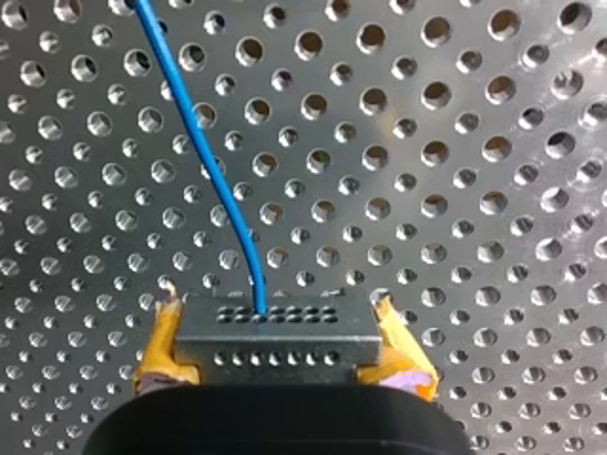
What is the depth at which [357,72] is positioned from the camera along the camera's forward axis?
0.634 feet

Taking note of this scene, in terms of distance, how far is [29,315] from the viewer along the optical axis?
0.843 ft

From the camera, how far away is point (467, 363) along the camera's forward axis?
24.4 cm

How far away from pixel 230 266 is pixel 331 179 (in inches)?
2.27

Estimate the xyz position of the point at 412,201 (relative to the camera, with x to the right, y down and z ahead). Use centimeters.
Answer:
(4.0, -0.9, 21.3)

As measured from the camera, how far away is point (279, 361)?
0.11 m

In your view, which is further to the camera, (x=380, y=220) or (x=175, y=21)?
(x=380, y=220)

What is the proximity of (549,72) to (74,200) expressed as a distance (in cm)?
17.8

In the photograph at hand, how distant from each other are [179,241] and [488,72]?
0.425 ft

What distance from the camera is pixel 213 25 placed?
190 millimetres

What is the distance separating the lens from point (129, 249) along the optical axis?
23.5 cm

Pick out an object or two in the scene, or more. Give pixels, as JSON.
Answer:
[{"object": "thin blue cable", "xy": [205, 156]}]

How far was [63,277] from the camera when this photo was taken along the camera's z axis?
0.804ft

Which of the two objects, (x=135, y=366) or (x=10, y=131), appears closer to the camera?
(x=10, y=131)

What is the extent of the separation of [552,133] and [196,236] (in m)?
0.14

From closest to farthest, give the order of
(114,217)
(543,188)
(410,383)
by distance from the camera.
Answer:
(410,383) < (543,188) < (114,217)

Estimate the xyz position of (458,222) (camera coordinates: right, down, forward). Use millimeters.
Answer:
(57, -2, 216)

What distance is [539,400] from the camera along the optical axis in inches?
9.85
